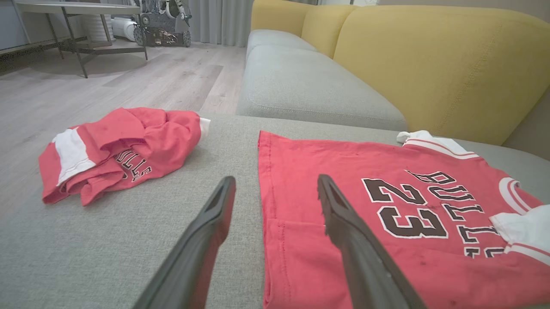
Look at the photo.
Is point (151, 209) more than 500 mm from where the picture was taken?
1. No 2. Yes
1

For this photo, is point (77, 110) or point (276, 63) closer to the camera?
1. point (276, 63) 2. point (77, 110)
1

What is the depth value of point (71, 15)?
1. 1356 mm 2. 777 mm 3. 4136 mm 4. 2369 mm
1

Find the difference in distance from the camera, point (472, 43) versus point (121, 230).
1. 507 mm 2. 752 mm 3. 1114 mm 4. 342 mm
4

